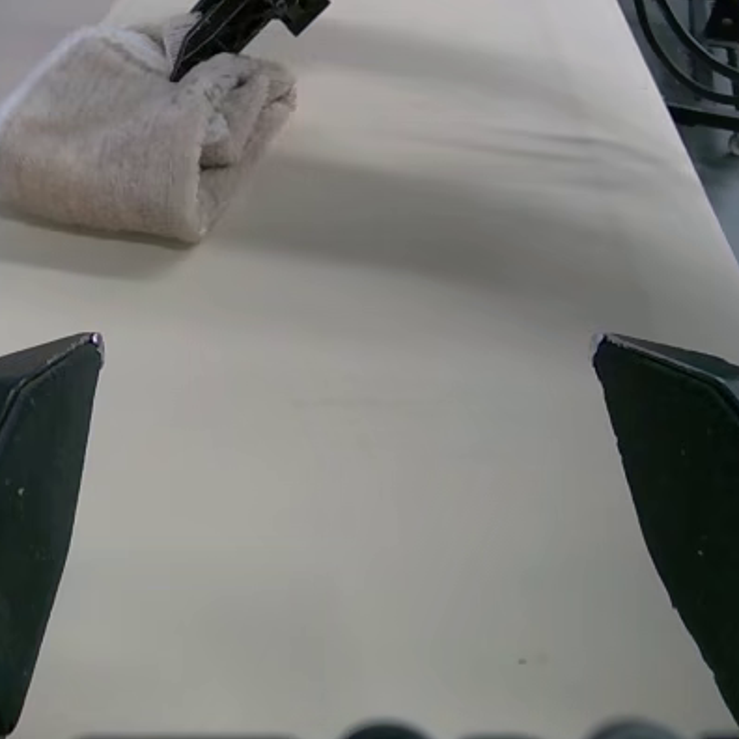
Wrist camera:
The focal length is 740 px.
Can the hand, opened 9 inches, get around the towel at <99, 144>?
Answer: Yes
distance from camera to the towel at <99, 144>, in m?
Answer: The depth is 0.333 metres.
